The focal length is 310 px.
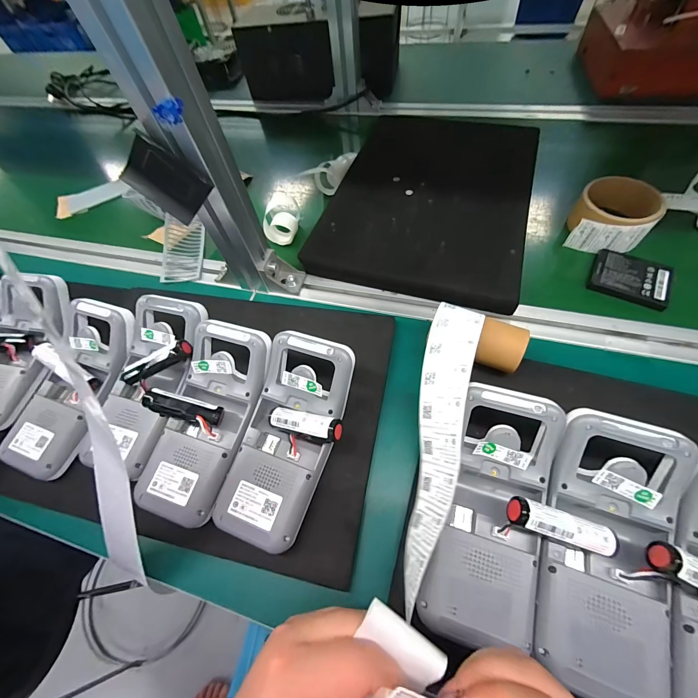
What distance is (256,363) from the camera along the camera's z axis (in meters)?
0.282

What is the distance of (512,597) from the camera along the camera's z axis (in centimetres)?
20.3

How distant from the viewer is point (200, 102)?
0.239 metres

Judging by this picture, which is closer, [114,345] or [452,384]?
[452,384]

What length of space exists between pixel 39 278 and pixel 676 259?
0.818 meters

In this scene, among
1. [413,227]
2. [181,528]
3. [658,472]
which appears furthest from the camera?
[413,227]

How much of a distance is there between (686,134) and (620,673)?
2.926 ft

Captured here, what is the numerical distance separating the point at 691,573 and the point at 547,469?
83 mm

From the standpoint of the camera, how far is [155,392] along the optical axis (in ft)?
0.895

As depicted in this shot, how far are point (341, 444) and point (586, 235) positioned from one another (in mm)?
370

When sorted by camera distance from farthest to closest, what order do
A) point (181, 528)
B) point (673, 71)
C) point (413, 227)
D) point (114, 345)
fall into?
1. point (673, 71)
2. point (413, 227)
3. point (114, 345)
4. point (181, 528)

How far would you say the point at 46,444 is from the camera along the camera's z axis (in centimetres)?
29.0

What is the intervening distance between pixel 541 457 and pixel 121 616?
3.559 ft

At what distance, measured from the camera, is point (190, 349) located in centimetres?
29.7

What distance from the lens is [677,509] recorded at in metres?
0.206

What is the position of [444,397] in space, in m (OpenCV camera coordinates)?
(0.073, 0.037, 0.238)

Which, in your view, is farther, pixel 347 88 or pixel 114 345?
pixel 347 88

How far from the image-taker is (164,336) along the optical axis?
30.6 centimetres

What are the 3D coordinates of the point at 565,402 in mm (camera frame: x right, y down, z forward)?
(193, 48, 277)

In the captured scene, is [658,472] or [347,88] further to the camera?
[347,88]

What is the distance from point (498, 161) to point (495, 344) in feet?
1.014

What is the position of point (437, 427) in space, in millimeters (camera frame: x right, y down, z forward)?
(67, 59, 235)

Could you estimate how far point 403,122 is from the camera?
502 millimetres
